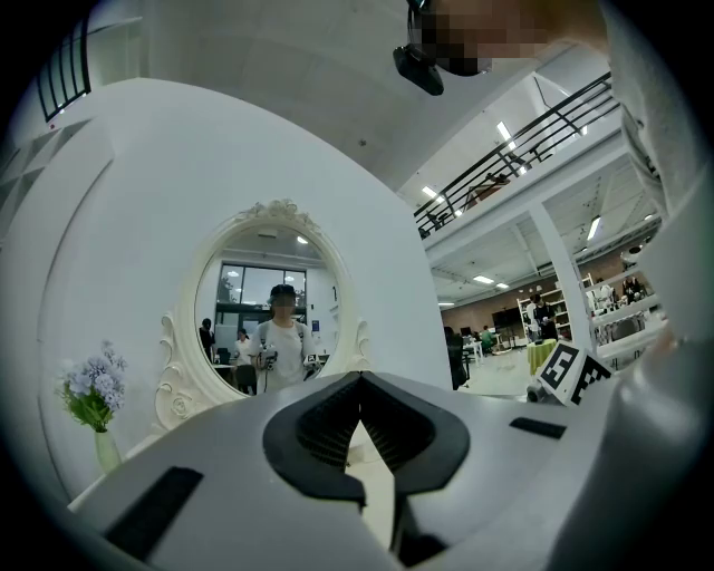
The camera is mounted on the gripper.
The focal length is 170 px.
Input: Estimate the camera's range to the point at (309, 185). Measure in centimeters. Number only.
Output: 70.4
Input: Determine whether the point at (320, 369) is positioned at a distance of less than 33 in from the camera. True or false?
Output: True
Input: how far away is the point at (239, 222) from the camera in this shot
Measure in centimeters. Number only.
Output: 45.4
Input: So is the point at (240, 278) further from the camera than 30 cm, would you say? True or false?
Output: True
